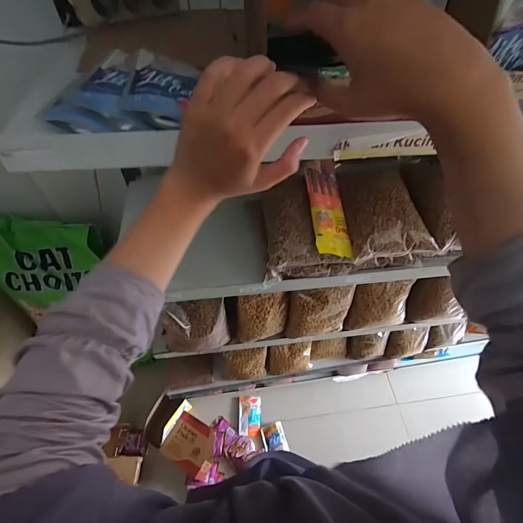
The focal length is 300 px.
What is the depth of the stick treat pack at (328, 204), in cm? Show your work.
Edges: (315, 161), (336, 255)
True size ≈ 17.5 cm
Size in pixels = √((336 − 315)² + (255 − 161)²) = 96 px
Depth = focal length × true size / size in pixels = 300 × 17.5 / 96 = 54.7 cm
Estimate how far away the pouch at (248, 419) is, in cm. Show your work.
Edges: (249, 396), (249, 437)
True size ≈ 17.4 cm
Size in pixels = 437 − 396 = 41 px
Depth = focal length × true size / size in pixels = 300 × 17.4 / 41 = 127.3 cm
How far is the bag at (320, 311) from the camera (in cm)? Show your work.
Edges: (285, 336), (355, 286)
True size ≈ 21.5 cm
Size in pixels = √((355 − 285)² + (336 − 286)²) = 86 px
Depth = focal length × true size / size in pixels = 300 × 21.5 / 86 = 75.0 cm
